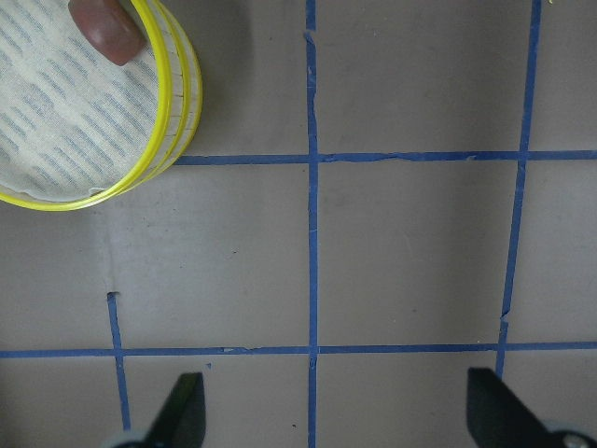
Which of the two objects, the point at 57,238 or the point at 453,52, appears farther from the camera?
the point at 57,238

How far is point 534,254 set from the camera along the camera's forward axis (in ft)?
1.68

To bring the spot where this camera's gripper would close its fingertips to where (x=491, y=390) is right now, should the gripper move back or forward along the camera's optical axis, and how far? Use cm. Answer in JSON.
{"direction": "back", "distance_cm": 3.2}

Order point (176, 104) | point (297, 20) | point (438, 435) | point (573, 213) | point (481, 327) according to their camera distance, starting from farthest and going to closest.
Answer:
point (438, 435) → point (481, 327) → point (573, 213) → point (297, 20) → point (176, 104)

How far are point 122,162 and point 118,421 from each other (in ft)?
1.19

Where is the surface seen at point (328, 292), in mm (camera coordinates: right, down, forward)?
(34, 83, 523)

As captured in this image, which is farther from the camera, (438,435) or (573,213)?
(438,435)

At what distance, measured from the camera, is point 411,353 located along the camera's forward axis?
0.54m

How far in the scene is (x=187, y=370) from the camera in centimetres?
54.8

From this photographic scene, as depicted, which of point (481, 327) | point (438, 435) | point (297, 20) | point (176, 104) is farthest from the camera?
point (438, 435)

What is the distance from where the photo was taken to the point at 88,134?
39.5 cm

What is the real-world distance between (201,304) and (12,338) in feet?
0.80

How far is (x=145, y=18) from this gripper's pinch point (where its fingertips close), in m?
0.31

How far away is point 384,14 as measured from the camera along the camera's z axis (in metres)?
0.45

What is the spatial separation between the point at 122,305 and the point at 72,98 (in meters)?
0.25

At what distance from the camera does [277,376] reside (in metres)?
0.55

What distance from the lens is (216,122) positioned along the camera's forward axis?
47.6cm

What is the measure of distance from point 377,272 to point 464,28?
28.1 centimetres

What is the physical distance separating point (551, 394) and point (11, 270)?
69.0 centimetres

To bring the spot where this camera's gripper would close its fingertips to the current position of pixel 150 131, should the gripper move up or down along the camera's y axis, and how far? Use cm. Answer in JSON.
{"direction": "up", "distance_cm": 14.2}

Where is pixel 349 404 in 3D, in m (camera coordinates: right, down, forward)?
(0.063, 0.233, 0.559)

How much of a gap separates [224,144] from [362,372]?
0.33m

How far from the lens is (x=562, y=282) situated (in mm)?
520

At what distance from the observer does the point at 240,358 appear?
54.4 cm

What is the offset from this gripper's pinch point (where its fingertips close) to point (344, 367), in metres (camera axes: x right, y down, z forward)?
(0.044, 0.123, 0.386)

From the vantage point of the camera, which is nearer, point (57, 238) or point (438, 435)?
point (57, 238)

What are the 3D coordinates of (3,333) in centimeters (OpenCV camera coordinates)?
(-37.1, 13.7, 53.8)
